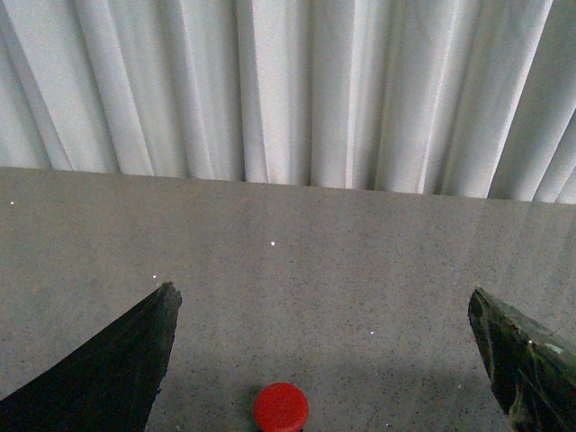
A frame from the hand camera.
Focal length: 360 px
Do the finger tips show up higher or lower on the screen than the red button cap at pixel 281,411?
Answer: Higher
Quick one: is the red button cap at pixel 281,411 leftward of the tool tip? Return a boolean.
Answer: True
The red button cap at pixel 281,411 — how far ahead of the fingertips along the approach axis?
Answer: Approx. 2.8in
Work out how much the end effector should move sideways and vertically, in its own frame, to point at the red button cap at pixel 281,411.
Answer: Left by 0.5in / down by 6.6in
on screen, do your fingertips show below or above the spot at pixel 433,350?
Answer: Above
